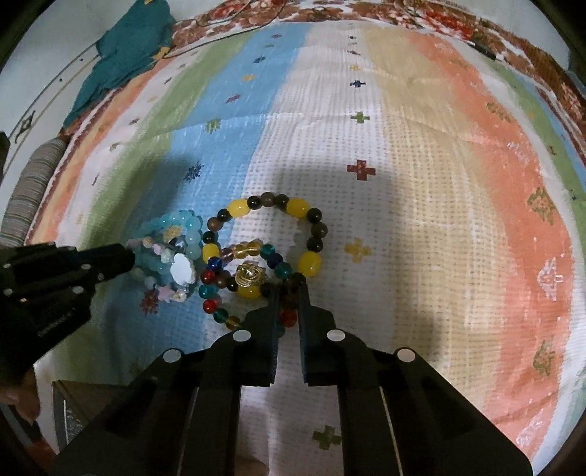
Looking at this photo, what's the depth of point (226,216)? Point (226,216) sits 152 millimetres from the camera.
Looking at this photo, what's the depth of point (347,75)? Point (347,75) sits 202 millimetres from the camera.
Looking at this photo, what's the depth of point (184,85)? Point (184,85) sits 270 millimetres from the camera.
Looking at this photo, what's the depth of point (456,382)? Point (456,382) sits 87 millimetres from the camera.
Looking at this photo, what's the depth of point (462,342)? Point (462,342) sits 96 millimetres from the camera.
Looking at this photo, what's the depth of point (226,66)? Point (226,66) sits 270 millimetres from the camera.
